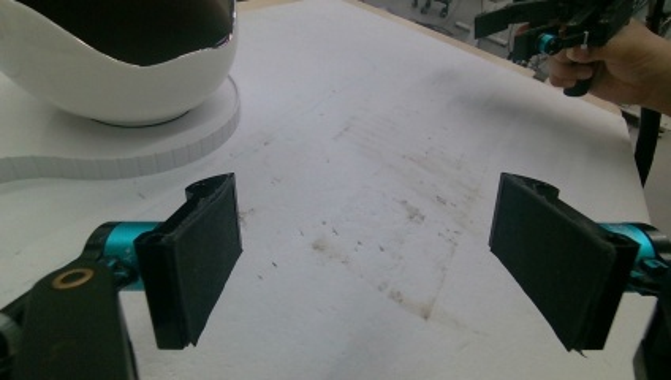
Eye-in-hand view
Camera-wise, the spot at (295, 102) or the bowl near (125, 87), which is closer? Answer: Pretty sure it's the bowl near (125, 87).
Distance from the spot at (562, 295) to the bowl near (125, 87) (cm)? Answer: About 20.9 cm, straight-line.
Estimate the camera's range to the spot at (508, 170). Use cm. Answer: I'd estimate 31.1 cm.
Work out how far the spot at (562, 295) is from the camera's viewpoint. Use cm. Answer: 7.7 cm, roughly.
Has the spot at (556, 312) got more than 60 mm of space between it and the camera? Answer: yep
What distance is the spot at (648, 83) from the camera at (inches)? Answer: The spot at (648, 83) sits about 13.2 in away.
